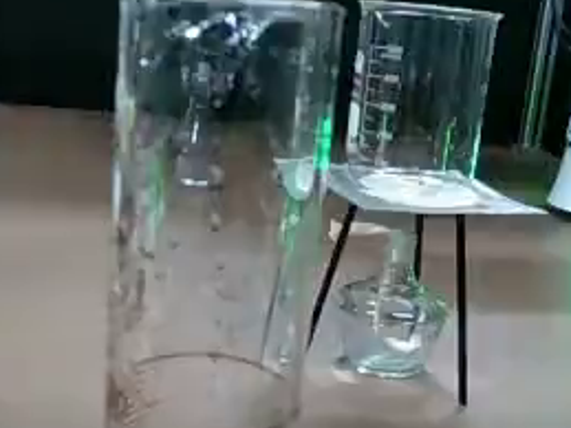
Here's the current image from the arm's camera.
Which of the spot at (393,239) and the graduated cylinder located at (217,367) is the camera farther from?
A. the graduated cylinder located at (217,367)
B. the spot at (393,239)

B

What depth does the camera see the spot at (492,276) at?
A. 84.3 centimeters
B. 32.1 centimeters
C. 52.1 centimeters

A

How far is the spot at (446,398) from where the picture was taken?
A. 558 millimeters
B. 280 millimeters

A

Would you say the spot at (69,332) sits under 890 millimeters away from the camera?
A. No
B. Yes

B

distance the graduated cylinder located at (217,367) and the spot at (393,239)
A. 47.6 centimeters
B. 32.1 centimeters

A

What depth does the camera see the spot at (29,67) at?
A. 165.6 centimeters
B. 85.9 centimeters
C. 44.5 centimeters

A

